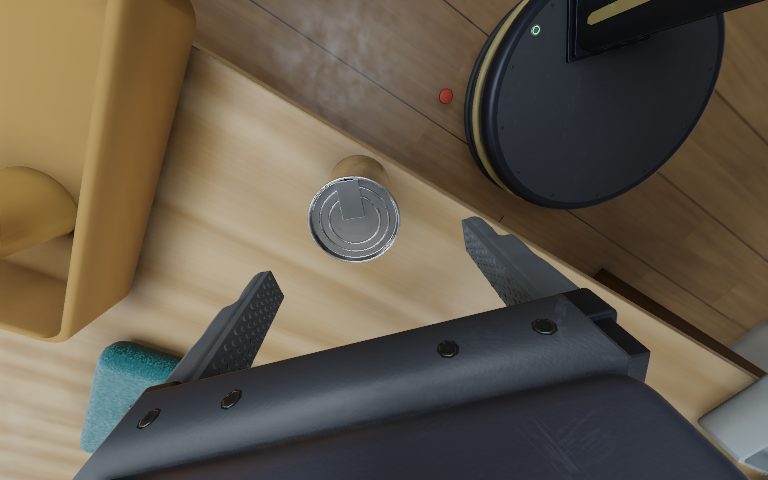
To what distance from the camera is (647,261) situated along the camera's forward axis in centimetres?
118.0

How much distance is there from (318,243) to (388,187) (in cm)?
5.9

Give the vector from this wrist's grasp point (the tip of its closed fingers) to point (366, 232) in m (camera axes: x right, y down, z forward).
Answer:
(-0.002, -0.016, 0.019)

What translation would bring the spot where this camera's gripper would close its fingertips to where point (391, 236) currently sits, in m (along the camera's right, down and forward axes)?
(0.014, -0.014, 0.021)

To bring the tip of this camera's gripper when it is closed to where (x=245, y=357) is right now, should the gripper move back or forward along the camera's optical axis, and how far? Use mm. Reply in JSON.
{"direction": "back", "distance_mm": 42}

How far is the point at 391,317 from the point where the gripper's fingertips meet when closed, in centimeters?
19.0

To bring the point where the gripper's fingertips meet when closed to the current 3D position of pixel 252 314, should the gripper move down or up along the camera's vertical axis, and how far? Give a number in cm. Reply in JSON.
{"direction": "down", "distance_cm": 2.3}

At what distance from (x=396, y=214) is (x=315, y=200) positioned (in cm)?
5.1

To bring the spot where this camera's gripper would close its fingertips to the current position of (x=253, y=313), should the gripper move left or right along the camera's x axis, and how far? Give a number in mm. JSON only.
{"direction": "left", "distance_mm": 53}

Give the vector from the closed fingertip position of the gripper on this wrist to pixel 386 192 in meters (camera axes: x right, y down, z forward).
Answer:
(0.010, -0.040, 0.005)

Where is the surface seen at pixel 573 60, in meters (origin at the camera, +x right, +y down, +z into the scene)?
(0.437, -0.414, 0.622)

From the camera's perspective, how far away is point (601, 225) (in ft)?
3.595

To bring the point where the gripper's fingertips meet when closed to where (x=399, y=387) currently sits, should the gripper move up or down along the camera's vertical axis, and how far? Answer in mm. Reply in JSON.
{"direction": "down", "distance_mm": 18}

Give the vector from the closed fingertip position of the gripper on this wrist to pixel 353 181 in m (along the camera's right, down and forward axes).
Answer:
(-0.009, -0.046, 0.003)

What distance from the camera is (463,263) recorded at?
0.983 feet

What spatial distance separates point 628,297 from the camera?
104.1 centimetres

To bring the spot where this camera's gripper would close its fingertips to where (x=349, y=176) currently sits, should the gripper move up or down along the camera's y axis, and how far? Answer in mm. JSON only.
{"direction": "up", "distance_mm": 48}

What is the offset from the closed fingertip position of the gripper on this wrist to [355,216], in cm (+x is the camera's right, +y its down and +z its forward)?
(-0.9, -2.6, 1.2)

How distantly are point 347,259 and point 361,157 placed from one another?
0.102 m

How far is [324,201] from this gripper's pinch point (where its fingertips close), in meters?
0.045
